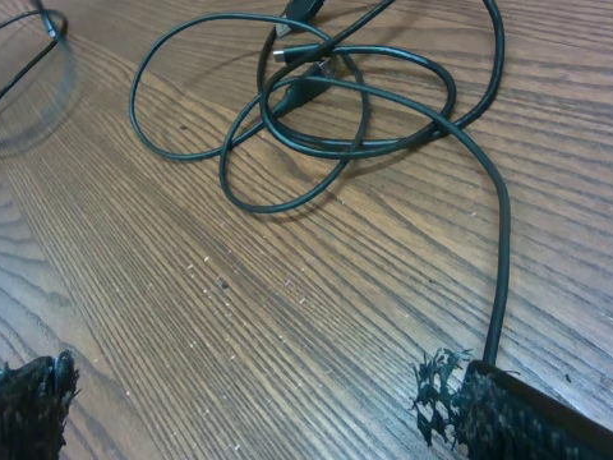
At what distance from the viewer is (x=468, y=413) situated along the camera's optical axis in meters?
0.096

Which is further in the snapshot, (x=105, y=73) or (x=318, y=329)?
(x=105, y=73)

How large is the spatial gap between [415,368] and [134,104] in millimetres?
299

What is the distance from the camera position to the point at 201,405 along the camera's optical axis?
190 millimetres

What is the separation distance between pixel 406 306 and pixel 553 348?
0.177 feet

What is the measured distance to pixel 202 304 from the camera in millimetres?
217

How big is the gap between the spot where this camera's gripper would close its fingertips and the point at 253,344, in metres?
0.105

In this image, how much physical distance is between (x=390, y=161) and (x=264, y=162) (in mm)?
76

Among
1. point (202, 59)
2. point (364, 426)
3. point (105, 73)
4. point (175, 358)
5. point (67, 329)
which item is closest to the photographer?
point (364, 426)

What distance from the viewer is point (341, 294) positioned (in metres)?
0.195

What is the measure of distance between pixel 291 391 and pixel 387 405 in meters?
0.041

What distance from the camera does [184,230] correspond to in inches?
9.74

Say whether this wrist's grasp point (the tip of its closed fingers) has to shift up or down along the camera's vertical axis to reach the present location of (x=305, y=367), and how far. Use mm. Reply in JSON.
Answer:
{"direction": "down", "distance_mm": 26}

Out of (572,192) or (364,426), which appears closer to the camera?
(364,426)

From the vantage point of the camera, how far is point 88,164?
0.317 meters

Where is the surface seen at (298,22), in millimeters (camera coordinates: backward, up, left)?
(-288, 145, 6)

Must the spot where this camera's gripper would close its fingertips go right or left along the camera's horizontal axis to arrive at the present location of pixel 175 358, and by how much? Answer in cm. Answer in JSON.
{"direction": "left", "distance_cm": 5.8}

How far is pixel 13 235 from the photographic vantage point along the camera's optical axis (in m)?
0.304

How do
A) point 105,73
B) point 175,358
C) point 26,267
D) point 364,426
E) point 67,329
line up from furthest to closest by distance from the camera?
point 105,73 → point 26,267 → point 67,329 → point 175,358 → point 364,426

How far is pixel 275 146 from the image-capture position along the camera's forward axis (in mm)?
257

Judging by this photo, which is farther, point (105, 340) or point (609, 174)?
point (105, 340)

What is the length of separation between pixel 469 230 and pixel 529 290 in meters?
0.035

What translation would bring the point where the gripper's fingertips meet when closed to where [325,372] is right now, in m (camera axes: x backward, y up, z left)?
(-0.086, -0.027, -0.016)

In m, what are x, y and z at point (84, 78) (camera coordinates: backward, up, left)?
(-0.391, 0.151, 0.221)

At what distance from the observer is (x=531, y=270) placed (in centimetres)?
17.5

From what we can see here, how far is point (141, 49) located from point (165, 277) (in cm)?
26.0

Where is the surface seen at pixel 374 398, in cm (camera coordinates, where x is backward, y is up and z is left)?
(-16.9, -6.7, -2.7)
